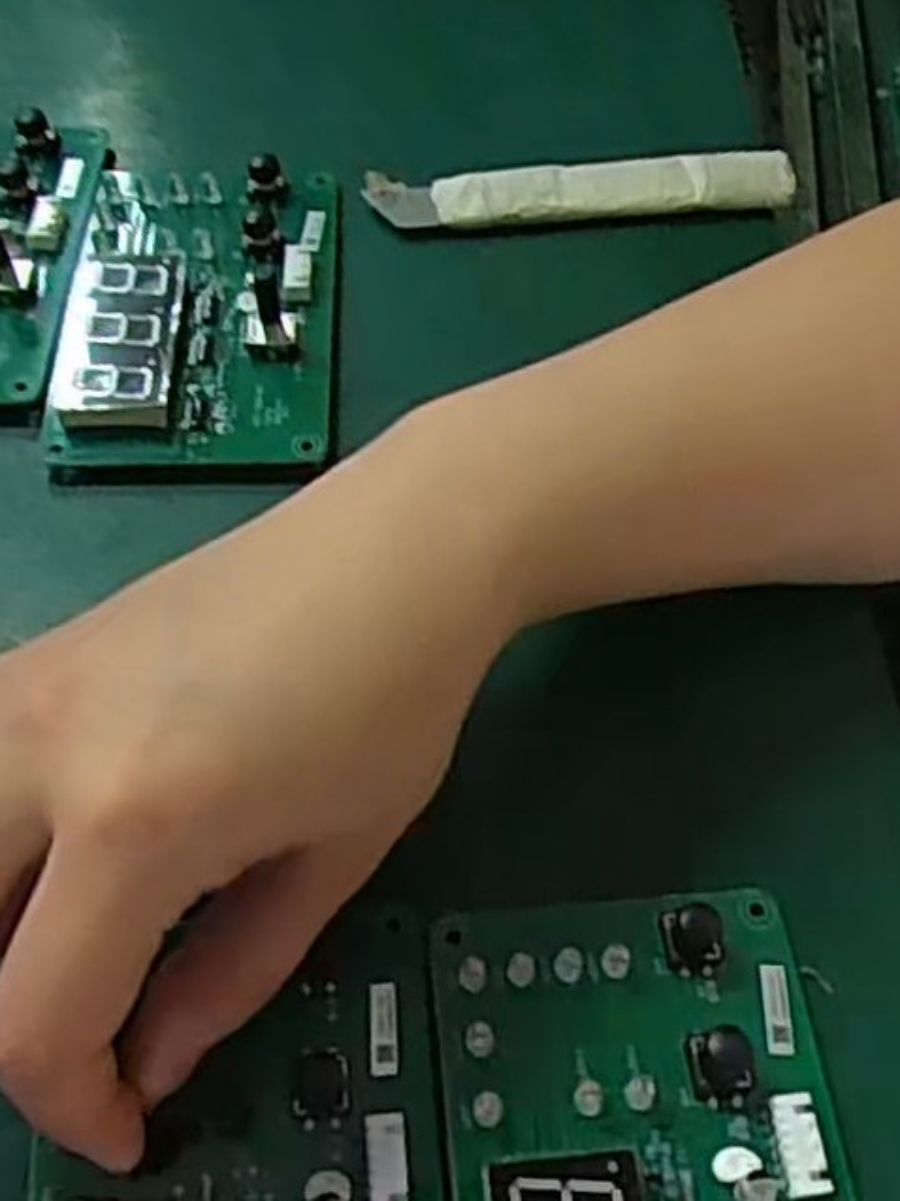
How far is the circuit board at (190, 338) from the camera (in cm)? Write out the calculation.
Opposite edges: (259, 153), (259, 480)
Real size across the line of sight ≈ 9.4 cm
Size in pixels = 480 - 153 = 327 px
Focal length ≈ 1210 px
Depth = focal length * real size / size in pixels = 1210 * 9.4 / 327 = 34.8 cm
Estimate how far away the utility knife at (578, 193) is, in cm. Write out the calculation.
Opposite edges: (366, 204), (797, 179)
Real size across the line of sight ≈ 13.7 cm
Size in pixels = sqrt((797 - 366)^2 + (204 - 179)^2) = 432 px
Depth = focal length * real size / size in pixels = 1210 * 13.7 / 432 = 38.4 cm
